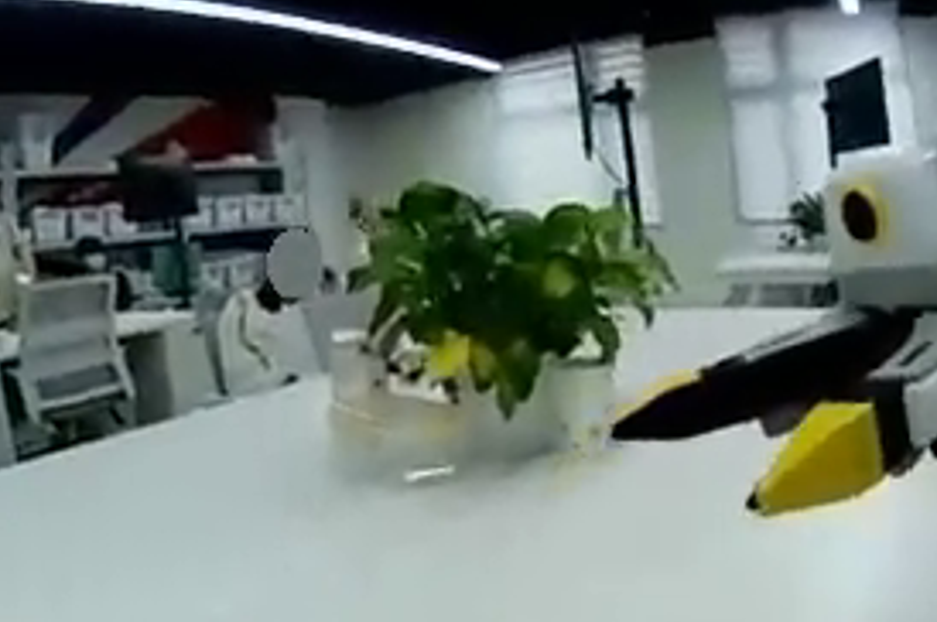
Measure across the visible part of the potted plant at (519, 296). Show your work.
True span ≈ 34.8 cm
Endpoints: (366, 225), (621, 343)
Span in pixels = √((621 - 366)² + (343 - 225)²) = 281 px
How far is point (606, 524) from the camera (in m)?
0.636
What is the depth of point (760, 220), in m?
5.239
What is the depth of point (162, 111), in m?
6.089
